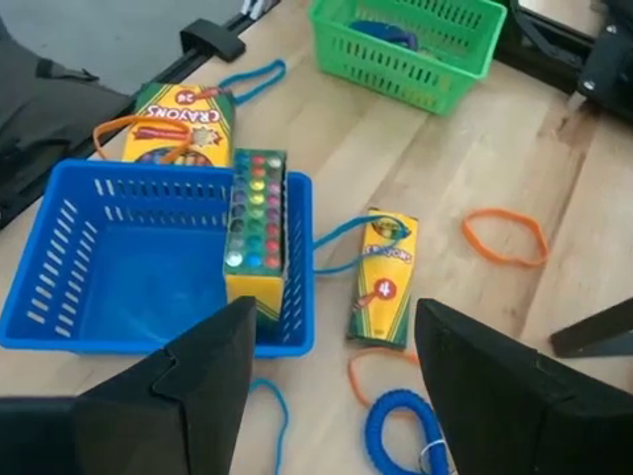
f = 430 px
- If the centre marker had to be moved to sit on the blue tray located at (156, 269), should the marker go left or right?
- left
- If the photo were rotated a quarter turn counterclockwise, would the blue tray located at (156, 269) end up nearer the bottom or top?
- bottom
- To open up the sideways distance to the blue coil, should the arm shift right or left as seen by the wrist camera?
- left
